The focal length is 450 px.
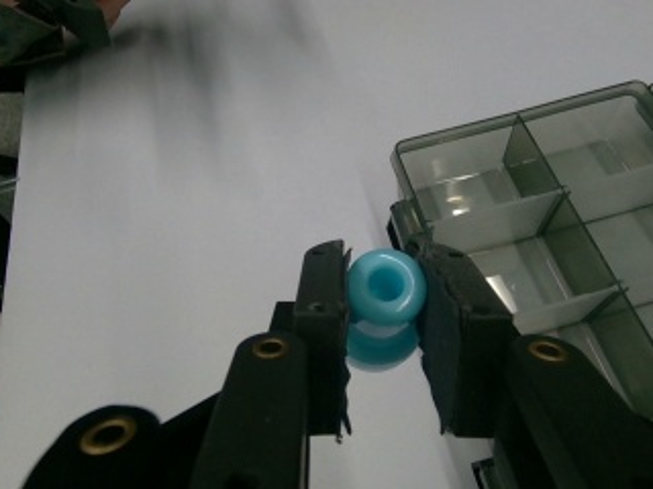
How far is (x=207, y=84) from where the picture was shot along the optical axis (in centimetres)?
32.3

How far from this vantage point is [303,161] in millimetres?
277

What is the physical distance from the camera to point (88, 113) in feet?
1.068

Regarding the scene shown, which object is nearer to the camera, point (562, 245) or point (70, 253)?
point (562, 245)

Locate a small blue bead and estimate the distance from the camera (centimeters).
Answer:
[388,286], 9.4 centimeters

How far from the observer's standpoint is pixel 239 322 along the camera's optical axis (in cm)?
23.1

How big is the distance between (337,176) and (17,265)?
0.200 m

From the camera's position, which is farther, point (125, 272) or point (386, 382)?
point (125, 272)

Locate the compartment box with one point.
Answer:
(598,235)

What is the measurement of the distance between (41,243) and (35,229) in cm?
1.3

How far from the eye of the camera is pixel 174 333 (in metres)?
0.234

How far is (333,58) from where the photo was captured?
31.8 centimetres

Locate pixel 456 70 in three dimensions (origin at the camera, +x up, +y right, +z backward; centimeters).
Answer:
(11.7, 8.7, -29.5)

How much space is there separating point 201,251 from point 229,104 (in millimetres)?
115

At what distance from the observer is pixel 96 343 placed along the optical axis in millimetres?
238

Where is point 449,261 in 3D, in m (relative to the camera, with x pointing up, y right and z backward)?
(-0.004, 0.025, -0.091)

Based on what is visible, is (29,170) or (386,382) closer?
(386,382)

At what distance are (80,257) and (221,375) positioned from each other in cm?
12.0

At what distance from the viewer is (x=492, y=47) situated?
30.1 centimetres
